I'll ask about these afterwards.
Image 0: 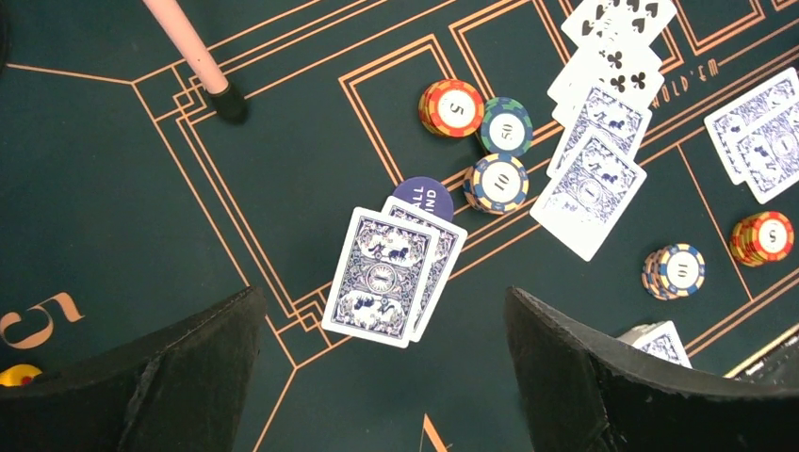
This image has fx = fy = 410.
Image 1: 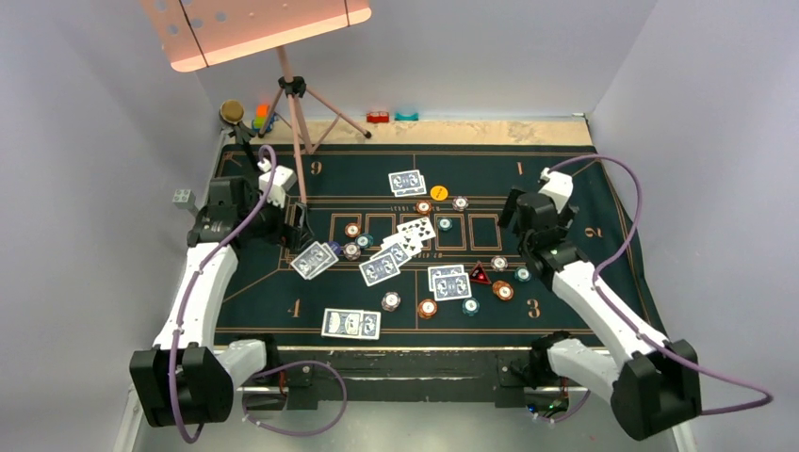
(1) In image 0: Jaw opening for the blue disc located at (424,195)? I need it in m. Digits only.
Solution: 0.022
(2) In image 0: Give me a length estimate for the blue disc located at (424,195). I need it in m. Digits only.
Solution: 0.041
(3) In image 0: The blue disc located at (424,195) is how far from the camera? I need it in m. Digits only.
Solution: 0.289
